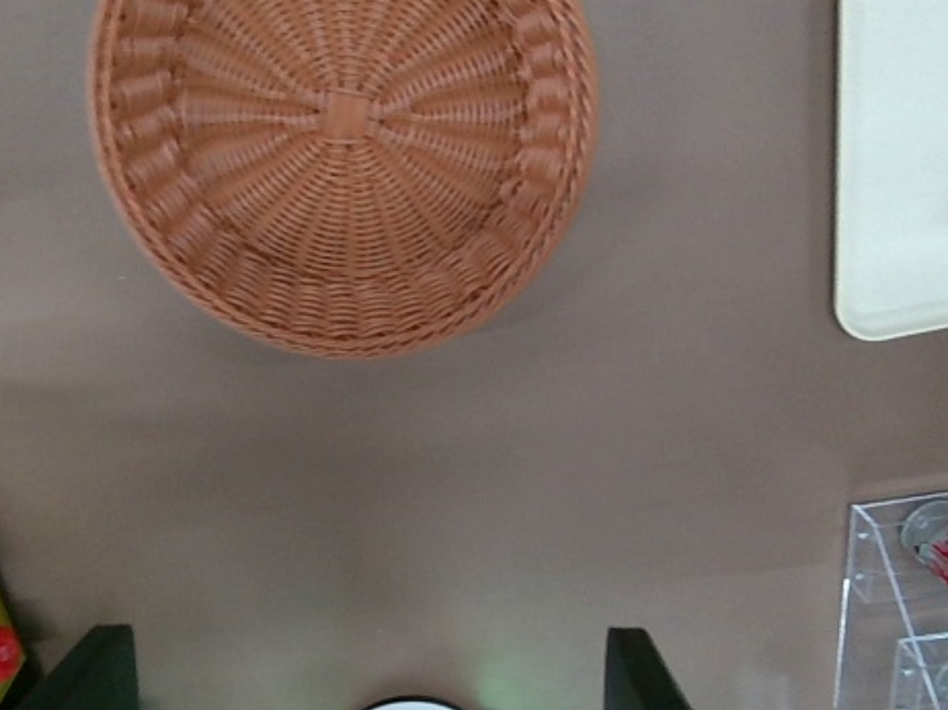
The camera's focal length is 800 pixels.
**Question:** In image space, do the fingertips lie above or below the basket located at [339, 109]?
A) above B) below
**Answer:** B) below

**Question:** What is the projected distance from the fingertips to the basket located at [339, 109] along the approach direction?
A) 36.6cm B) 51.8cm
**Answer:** A) 36.6cm

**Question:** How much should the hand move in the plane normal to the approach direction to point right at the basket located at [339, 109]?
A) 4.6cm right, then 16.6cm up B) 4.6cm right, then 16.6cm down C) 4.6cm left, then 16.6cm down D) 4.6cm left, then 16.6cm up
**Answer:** D) 4.6cm left, then 16.6cm up

